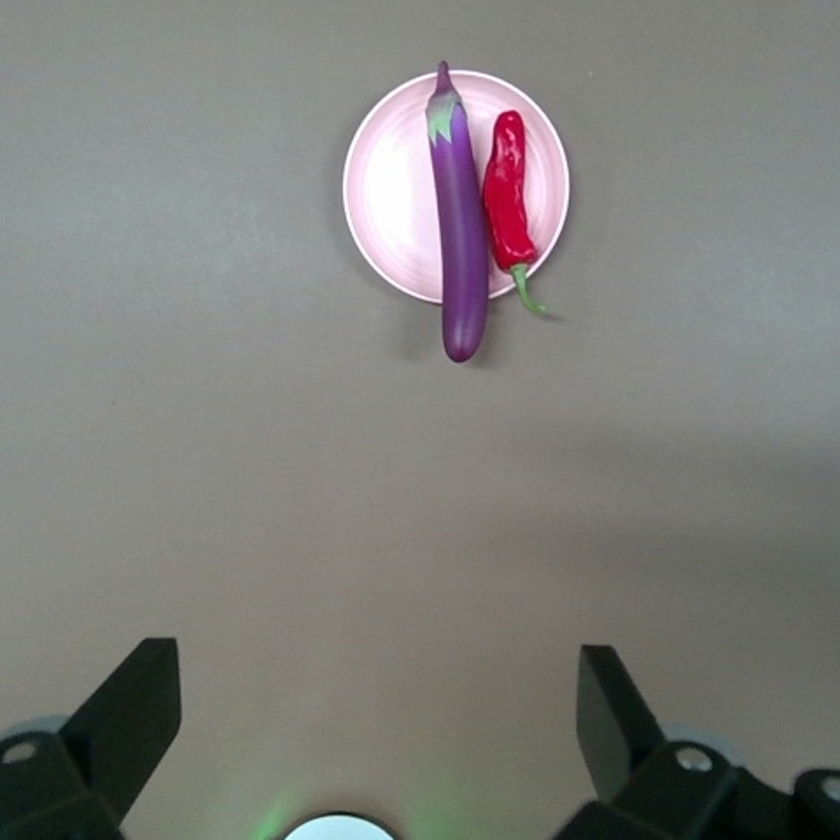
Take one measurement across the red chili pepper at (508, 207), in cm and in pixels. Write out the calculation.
True span ≈ 14.9 cm
Edge pixels: (498, 115), (518, 291)
Span in pixels = sqrt((518 - 498)^2 + (291 - 115)^2) = 177 px
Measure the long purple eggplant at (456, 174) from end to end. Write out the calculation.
True span ≈ 25.0 cm
Edge pixels: (448, 68), (470, 356)
Span in pixels = sqrt((470 - 448)^2 + (356 - 68)^2) = 289 px
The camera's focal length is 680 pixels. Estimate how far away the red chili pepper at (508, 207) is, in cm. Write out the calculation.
Depth = focal length * true span / span in pixels = 680 * 14.9 / 177 = 57.2 cm
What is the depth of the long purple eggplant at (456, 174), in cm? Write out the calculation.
Depth = focal length * true span / span in pixels = 680 * 25.0 / 289 = 58.8 cm
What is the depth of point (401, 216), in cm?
61.7
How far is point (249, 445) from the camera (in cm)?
65.8
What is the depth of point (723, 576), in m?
0.670
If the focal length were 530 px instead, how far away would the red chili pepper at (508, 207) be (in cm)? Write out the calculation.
Depth = focal length * true span / span in pixels = 530 * 14.9 / 177 = 44.6 cm
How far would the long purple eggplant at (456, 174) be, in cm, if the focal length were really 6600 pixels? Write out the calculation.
Depth = focal length * true span / span in pixels = 6600 * 25.0 / 289 = 570.9 cm
